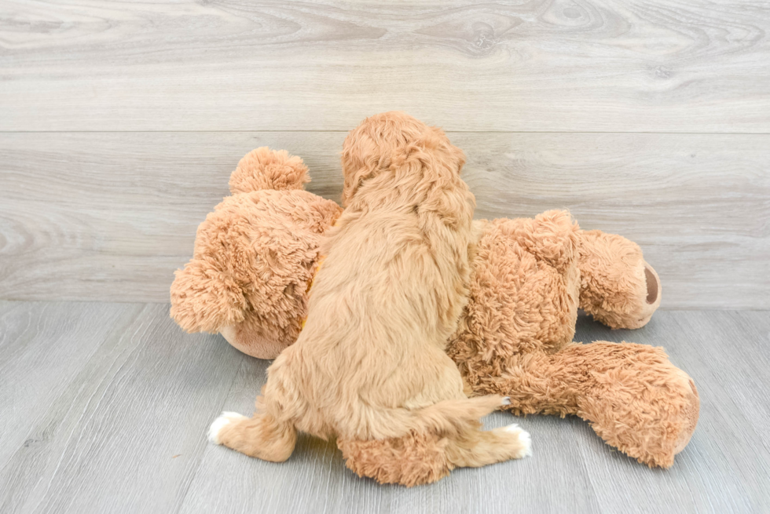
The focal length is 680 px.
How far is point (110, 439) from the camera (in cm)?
67.9
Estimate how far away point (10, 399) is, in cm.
73.6
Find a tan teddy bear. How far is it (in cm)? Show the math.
Location: (489, 328)
Opposite edges: (195, 242), (690, 379)
Span in pixels = √((690 - 195)² + (379 - 242)²) = 514 px
Actual span ≈ 52.0 cm
Distance = focal length · actual span / span in pixels = 680 · 52.0 / 514 = 68.8 cm
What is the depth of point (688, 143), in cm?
77.3
